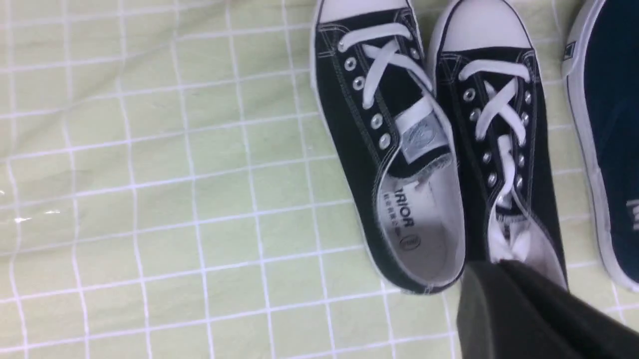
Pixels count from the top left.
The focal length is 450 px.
the spot at pixel (96, 70) camera range: 15.7 inches
less depth (the spot at pixel (369, 305) vs the spot at pixel (416, 89)): the spot at pixel (416, 89)
depth reading for the spot at pixel (382, 80): 12.5 inches
camera range to the spot at pixel (534, 16): 16.1 inches
range to the spot at pixel (162, 136): 15.3 inches
depth to the spot at pixel (291, 200): 15.0 inches
straight-line distance the spot at pixel (96, 70) to the spot at pixel (162, 136): 3.4 inches
